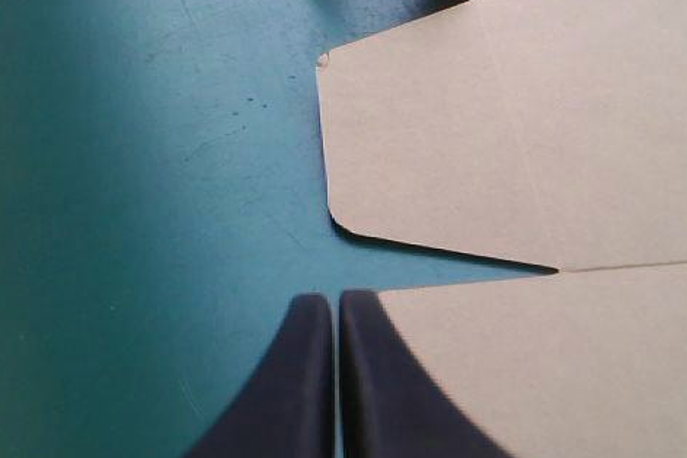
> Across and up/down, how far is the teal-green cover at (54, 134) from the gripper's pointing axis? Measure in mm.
left by 149 mm, down by 58 mm
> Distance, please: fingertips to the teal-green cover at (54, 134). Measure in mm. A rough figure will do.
about 320 mm
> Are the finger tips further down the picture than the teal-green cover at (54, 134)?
yes
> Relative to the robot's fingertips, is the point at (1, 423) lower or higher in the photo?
lower
